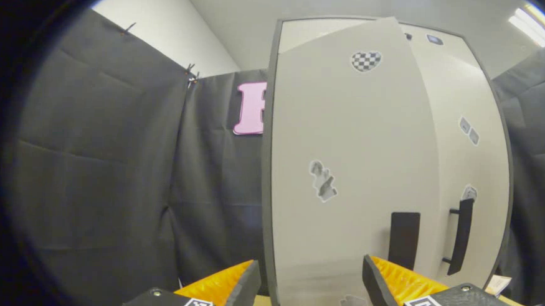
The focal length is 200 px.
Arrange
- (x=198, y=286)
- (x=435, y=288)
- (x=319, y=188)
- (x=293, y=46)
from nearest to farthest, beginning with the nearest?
(x=435, y=288), (x=198, y=286), (x=319, y=188), (x=293, y=46)

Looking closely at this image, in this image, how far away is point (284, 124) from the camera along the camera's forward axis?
0.334 meters

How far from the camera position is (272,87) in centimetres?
37.1

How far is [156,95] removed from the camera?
883mm

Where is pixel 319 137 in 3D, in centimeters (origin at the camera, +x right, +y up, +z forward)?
(6.8, 2.6, 28.6)

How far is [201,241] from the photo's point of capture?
84.6 centimetres

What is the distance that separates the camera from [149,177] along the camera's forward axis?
0.817 metres

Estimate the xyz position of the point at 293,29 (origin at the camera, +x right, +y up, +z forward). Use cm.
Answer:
(3.3, 36.0, 41.6)

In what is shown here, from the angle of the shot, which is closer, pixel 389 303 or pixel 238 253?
pixel 389 303

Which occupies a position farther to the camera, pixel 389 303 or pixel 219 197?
pixel 219 197

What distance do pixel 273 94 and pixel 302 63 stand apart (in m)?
0.087

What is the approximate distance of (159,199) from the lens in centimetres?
85.1

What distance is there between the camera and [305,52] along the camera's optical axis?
0.332 meters

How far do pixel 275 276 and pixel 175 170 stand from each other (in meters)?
0.856

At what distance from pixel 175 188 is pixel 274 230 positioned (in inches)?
31.85

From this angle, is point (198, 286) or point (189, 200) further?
point (189, 200)

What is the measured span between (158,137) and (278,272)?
2.991 feet

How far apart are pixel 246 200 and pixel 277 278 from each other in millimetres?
586

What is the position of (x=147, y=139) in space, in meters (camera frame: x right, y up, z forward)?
(-0.618, 0.086, 0.831)

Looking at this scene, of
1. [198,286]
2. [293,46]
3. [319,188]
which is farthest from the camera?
[293,46]

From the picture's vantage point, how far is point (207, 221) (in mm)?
867

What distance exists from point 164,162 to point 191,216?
336mm

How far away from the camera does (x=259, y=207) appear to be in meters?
0.845
